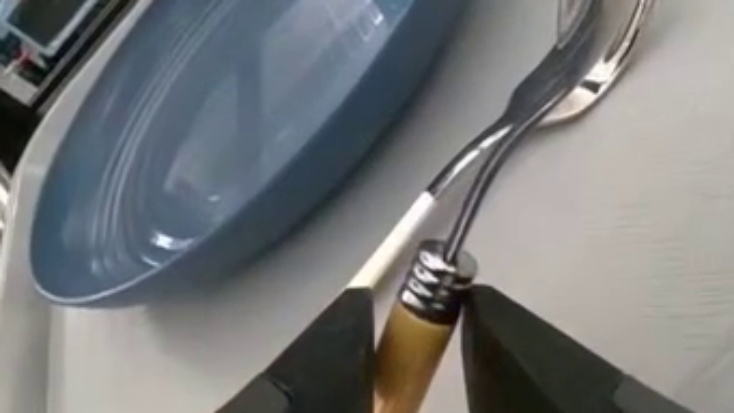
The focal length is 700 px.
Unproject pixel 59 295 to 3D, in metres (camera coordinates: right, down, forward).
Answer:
(-0.112, 0.032, 0.252)

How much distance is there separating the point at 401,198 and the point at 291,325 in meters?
0.049

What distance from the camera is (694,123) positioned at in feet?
0.489

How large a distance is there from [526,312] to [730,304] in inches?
2.03

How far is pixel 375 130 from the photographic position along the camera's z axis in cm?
20.5

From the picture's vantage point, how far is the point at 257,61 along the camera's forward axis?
0.310m

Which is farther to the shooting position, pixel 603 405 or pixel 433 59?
pixel 433 59

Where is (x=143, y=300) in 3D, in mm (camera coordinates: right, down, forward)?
(-71, 30, 222)

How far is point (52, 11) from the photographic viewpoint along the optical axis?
7.860 feet

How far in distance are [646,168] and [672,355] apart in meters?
0.043

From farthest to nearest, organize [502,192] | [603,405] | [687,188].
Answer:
[502,192], [687,188], [603,405]

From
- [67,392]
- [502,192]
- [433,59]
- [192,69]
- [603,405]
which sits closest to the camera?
[603,405]

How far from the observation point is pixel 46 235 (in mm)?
296

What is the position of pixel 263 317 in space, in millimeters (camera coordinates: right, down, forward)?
(-32, 34, 217)

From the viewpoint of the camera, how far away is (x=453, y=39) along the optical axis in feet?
0.736

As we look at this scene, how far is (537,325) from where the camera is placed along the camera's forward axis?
9.0 centimetres

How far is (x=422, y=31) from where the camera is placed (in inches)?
7.85

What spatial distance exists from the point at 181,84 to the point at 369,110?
17.1cm

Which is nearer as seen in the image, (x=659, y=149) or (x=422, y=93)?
(x=659, y=149)

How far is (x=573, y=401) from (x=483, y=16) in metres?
0.171

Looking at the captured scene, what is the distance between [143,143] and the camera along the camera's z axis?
32.5 centimetres

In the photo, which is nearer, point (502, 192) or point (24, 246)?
point (502, 192)

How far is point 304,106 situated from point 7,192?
26.9 centimetres
